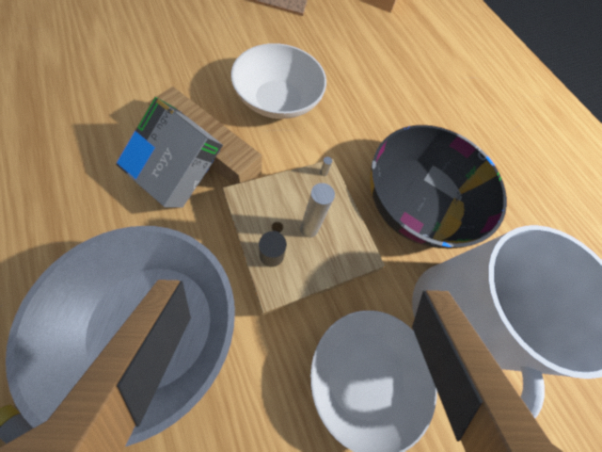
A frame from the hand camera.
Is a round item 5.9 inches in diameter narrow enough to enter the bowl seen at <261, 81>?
No

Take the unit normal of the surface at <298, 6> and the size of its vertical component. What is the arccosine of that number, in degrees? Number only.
19

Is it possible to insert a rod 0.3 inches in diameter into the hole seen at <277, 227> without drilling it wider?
Yes

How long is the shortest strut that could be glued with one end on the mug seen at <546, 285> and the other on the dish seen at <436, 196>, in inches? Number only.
0.2

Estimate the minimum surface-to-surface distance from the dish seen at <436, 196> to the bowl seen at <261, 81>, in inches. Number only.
3.2

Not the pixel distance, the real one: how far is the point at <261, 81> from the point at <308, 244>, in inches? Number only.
8.3

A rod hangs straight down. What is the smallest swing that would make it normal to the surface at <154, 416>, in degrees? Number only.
66

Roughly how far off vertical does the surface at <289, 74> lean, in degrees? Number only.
54

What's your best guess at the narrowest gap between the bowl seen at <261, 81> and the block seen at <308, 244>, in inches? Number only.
2.3

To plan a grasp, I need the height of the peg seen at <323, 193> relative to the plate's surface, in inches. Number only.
2.6

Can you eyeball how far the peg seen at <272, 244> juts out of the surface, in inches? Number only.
1.1

